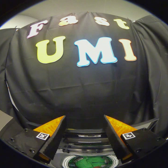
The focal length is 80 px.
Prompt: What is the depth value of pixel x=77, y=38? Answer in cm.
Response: 61.7

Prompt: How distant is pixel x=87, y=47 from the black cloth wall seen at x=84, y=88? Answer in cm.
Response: 43.4

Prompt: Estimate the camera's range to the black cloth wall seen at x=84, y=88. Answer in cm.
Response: 67.8

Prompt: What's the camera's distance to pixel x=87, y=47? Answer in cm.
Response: 62.1

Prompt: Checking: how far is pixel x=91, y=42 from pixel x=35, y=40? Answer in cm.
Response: 63.2

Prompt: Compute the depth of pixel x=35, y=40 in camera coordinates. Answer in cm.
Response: 58.8

